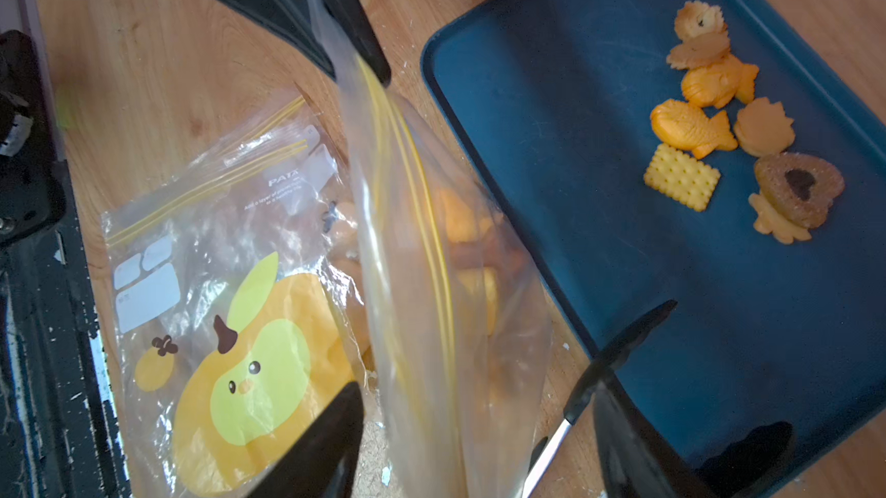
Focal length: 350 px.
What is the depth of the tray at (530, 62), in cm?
26.6
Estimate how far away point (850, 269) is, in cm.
24.4
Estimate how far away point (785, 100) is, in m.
0.27
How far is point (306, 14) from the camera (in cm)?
9.9
